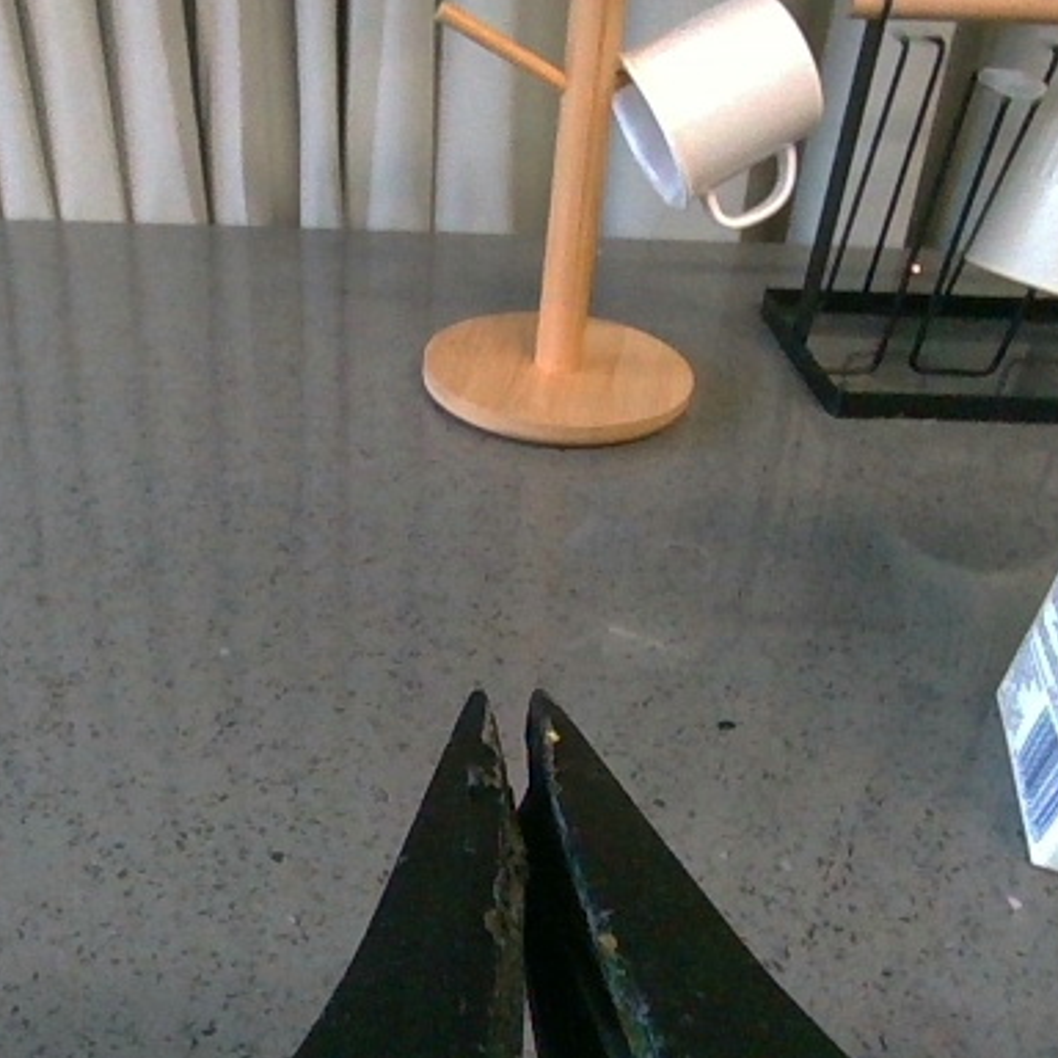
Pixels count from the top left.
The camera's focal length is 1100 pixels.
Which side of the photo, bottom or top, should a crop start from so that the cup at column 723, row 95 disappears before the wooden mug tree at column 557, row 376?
top
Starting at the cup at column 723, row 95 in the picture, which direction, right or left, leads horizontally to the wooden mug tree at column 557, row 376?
left
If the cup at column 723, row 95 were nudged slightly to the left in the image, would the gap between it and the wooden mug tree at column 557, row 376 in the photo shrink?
yes
